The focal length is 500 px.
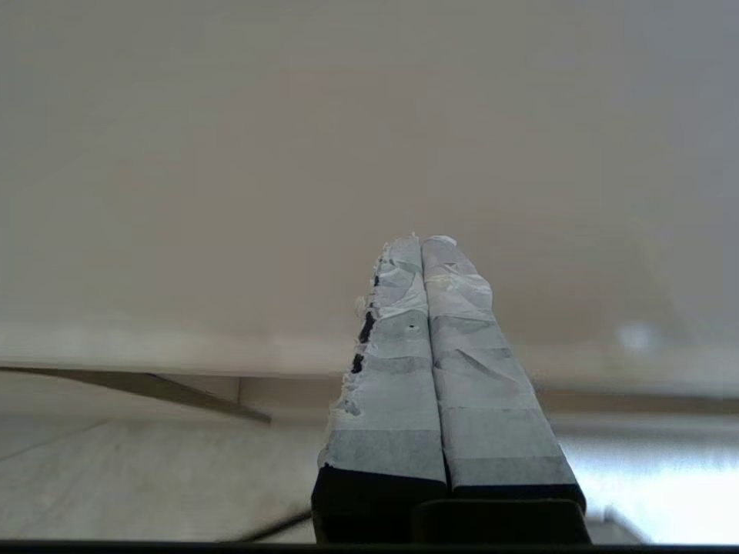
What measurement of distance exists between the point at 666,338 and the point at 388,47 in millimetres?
189

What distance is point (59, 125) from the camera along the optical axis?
0.23 metres

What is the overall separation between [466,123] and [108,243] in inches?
6.66

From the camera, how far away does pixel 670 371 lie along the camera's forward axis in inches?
8.27

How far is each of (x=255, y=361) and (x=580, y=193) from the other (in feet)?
0.54

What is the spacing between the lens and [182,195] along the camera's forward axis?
0.721 ft

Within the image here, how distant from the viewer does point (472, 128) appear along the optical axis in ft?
0.79

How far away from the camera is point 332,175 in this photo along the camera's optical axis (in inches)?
8.92

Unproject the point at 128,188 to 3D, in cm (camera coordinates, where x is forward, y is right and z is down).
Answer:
(21.9, -10.5, -3.9)

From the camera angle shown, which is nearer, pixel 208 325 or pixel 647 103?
pixel 208 325

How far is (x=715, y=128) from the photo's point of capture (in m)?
0.25

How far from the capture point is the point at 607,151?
241 mm

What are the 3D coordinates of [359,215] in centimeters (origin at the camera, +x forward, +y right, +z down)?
(22.1, -0.5, -2.7)

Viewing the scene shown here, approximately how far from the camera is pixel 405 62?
0.813 ft

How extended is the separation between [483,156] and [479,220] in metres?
0.03

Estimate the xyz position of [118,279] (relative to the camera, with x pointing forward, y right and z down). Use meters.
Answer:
(0.207, -0.103, 0.001)

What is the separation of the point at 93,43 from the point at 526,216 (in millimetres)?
220

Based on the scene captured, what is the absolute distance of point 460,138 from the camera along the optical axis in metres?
0.24

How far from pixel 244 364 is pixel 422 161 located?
0.12 m
